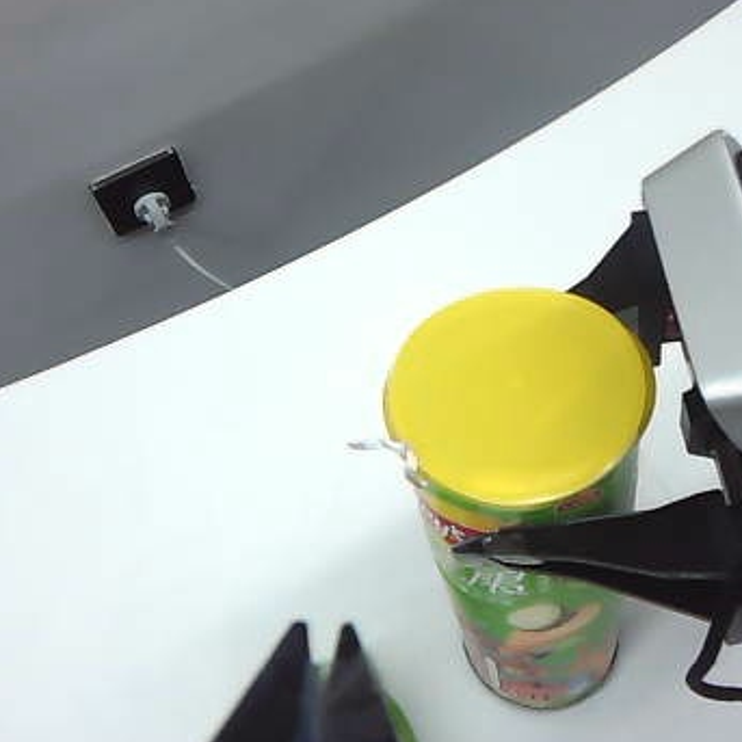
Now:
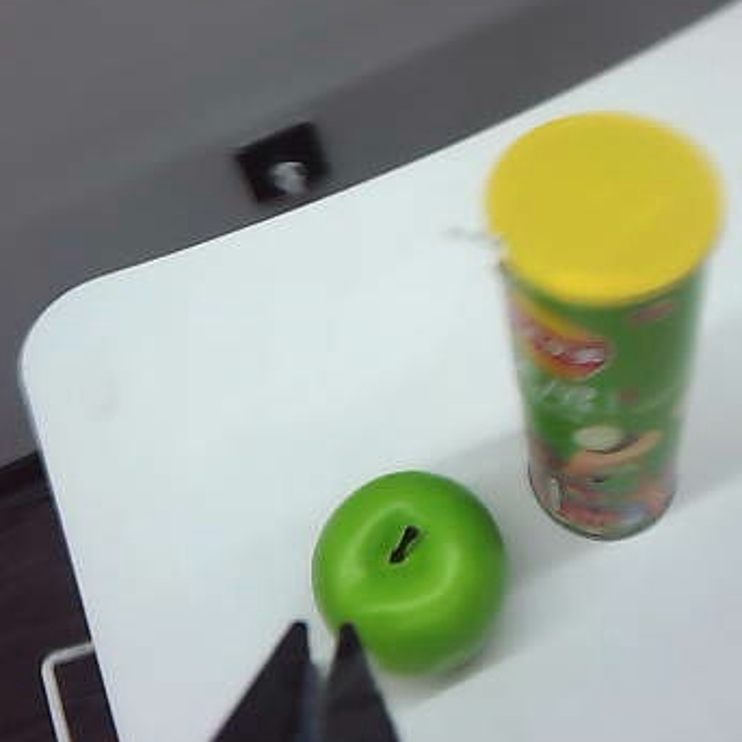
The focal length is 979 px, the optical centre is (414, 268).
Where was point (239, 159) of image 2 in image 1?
[94, 195]
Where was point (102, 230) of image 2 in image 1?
out of view
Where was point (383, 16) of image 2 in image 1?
[250, 39]
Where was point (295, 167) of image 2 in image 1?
[158, 199]
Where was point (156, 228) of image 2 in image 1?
[7, 270]
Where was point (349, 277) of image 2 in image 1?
[232, 400]
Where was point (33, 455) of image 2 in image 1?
out of view
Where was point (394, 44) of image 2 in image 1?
[263, 66]
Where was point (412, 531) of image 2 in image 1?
out of view
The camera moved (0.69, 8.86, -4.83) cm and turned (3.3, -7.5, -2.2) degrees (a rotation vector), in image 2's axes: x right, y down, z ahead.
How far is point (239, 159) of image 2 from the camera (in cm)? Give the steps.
Match in image 1: (94, 195)
Lens distortion: small
Corrected for the turn = (94, 195) rotated by (-3.3, 7.5, 2.2) degrees = (233, 244)
Disparity in y = 244 - 159 = 85 px
Pixels from centre = 244 - 268 = -24 px
Depth = (focal length * move down - pixels from centre * move ahead) / disparity = (979 * 8.86 - (-24) * (-4.83)) / 85 = (8673.94 - 115.92) / 85 = 8558.02 / 85 = 100.7 cm
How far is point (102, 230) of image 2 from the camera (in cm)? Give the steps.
Match in image 1: out of view, so can't triangulate
Depth by eye ≈ 101.4 cm
